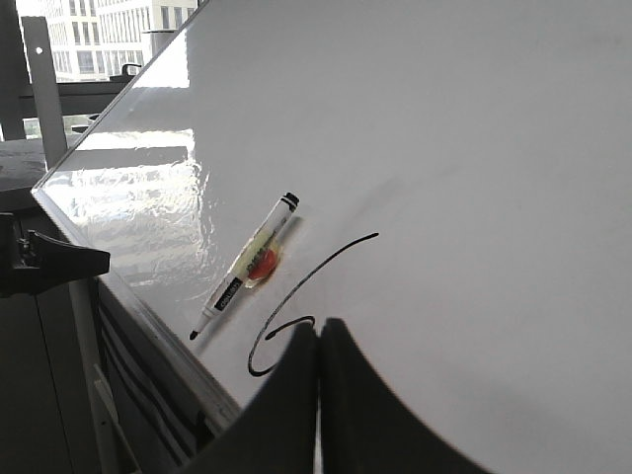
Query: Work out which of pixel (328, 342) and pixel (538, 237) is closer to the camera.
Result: Pixel (328, 342)
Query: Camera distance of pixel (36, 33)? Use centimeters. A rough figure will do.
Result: 83 centimetres
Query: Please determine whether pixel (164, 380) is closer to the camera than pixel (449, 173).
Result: No
